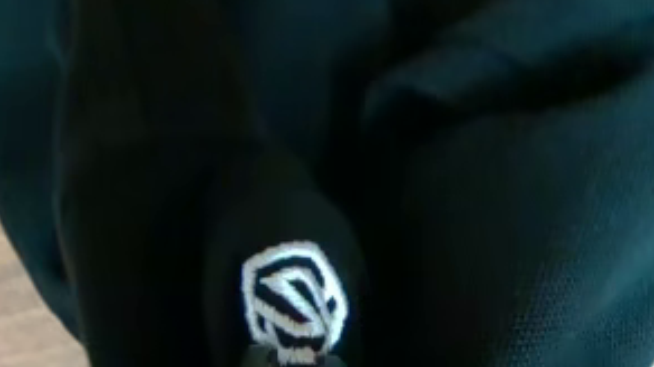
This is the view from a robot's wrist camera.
Query: What distance separates the spot at (641, 23) from the camera? (Unit: millimeters) A rough figure will do.
Result: 237 millimeters
Query: What distance separates the spot at (390, 121) from the camera? (Unit: millimeters) A rough figure will do.
Result: 247 millimeters
Query: What distance separates the spot at (321, 5) from the camera? (Unit: millimeters) A rough figure will do.
Result: 242 millimeters
